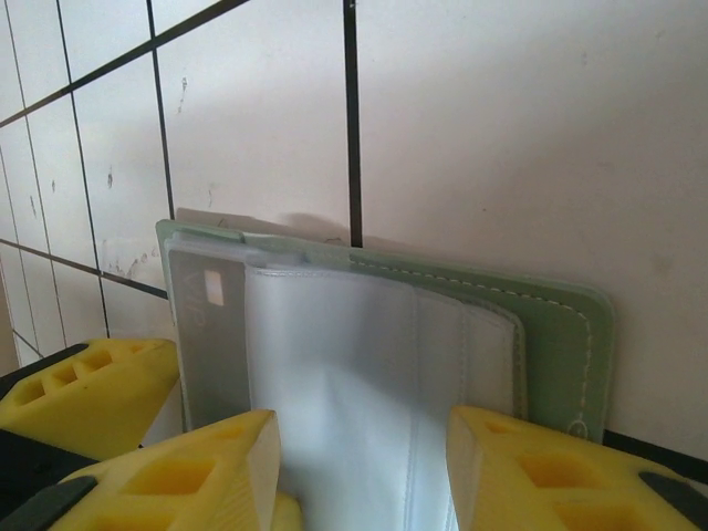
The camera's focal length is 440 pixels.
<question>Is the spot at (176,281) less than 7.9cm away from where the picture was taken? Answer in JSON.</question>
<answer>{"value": false}</answer>
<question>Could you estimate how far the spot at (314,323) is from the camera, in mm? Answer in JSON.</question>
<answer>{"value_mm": 114}</answer>
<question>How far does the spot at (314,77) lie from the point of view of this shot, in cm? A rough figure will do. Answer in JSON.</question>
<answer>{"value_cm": 11}</answer>
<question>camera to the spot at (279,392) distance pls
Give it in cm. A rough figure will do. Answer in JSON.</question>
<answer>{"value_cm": 13}</answer>
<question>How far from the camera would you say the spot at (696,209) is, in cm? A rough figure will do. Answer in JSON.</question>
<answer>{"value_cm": 6}</answer>
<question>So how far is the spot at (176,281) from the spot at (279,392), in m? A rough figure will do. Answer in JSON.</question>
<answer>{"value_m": 0.06}</answer>
